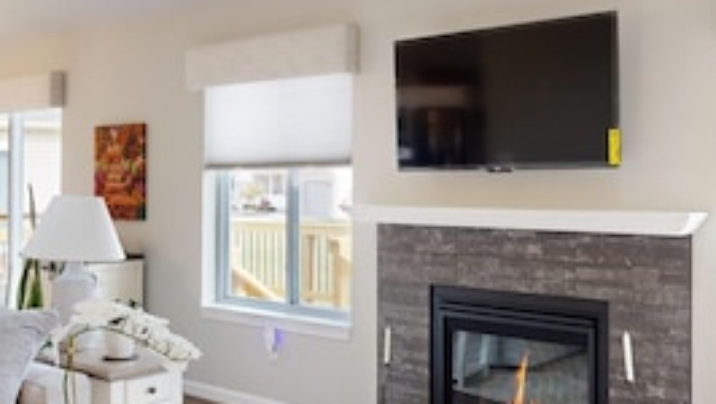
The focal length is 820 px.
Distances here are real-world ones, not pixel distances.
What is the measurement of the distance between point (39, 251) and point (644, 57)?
8.32ft

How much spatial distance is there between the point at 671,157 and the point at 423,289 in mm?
1344

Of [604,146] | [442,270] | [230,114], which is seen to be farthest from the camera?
[230,114]

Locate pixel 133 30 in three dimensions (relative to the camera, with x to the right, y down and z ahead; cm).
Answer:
(-149, -114, 544)

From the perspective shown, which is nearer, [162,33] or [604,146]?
[604,146]

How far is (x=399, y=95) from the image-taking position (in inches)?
158

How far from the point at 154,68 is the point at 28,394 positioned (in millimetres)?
2720

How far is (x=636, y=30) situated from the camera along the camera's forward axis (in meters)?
3.38

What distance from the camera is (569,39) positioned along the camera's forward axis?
342 centimetres

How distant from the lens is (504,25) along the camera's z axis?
370 cm

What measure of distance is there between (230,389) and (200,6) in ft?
7.59

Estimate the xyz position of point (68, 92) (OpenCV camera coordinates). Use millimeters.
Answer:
(-2077, -789, 5903)

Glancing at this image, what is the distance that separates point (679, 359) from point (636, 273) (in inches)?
14.7

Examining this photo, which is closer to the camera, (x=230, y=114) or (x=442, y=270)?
(x=442, y=270)

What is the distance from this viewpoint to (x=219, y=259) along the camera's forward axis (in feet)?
16.9

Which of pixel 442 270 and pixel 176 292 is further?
pixel 176 292

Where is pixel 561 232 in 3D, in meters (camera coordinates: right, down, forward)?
(0.89, 0.13, 3.59)

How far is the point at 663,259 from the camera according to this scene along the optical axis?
3315 millimetres

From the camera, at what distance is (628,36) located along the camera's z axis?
3397mm

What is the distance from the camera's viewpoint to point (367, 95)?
427 centimetres

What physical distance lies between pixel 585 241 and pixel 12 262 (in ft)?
15.8

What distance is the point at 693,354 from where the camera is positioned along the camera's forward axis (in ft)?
10.7

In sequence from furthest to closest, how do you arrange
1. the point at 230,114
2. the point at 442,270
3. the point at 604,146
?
1. the point at 230,114
2. the point at 442,270
3. the point at 604,146
